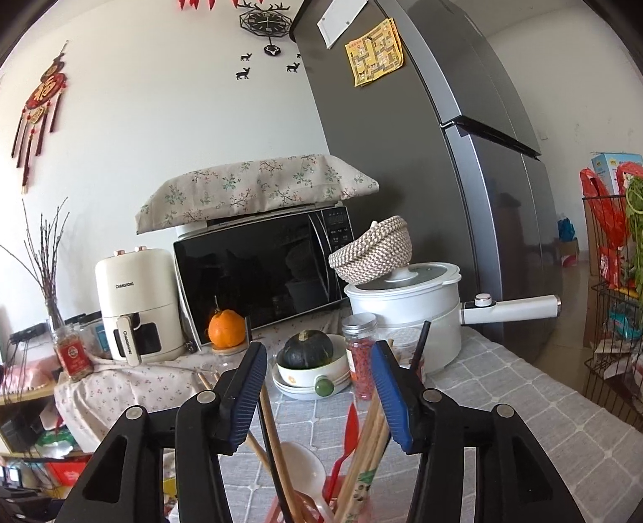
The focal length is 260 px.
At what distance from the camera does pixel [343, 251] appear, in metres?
0.464
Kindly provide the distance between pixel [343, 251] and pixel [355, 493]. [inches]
15.3
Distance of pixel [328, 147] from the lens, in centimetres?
99.7
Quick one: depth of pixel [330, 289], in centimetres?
65.6
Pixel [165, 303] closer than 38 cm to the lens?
no
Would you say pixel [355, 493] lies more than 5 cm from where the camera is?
yes
